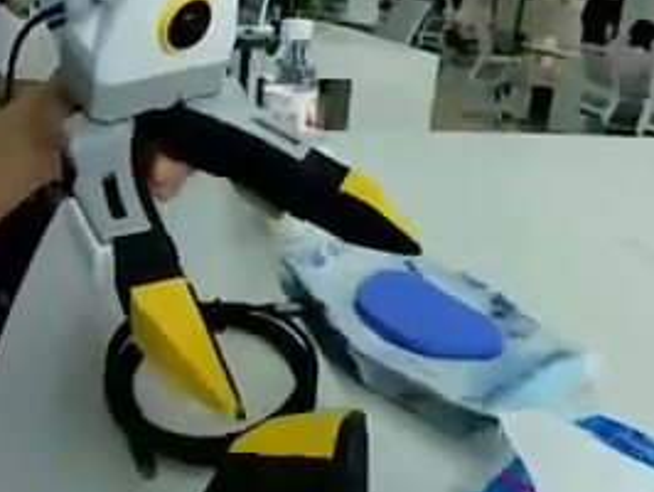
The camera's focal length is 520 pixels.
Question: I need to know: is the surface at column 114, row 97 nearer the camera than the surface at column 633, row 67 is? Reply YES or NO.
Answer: YES.

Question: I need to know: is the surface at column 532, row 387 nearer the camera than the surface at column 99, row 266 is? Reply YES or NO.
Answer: NO.

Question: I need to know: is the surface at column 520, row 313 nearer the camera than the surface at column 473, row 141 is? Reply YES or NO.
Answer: YES.

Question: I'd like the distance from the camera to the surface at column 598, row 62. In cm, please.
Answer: 315.4 centimetres.

